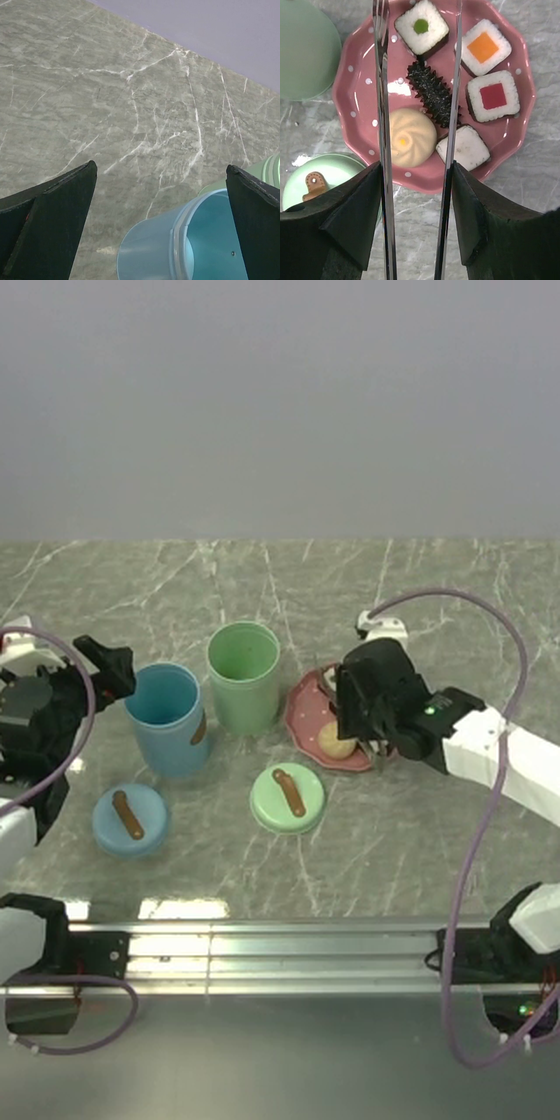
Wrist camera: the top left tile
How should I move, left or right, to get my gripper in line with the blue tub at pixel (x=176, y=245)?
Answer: right
